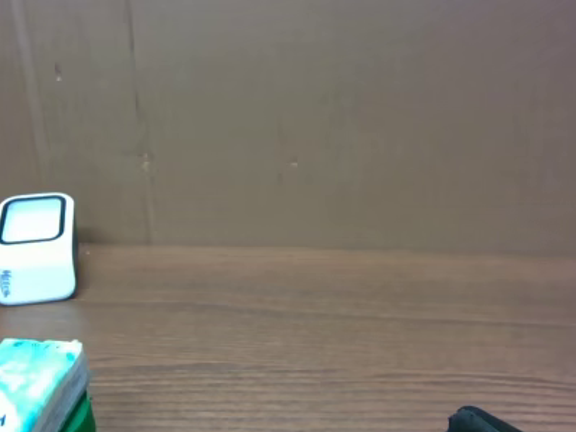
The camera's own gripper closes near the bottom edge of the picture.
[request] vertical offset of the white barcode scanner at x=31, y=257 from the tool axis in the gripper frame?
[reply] 13.3 centimeters down.
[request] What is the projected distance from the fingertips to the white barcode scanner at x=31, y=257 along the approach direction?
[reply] 37.4 centimeters.
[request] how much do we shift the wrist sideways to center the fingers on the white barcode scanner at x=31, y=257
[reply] 20.5 centimeters to the left.
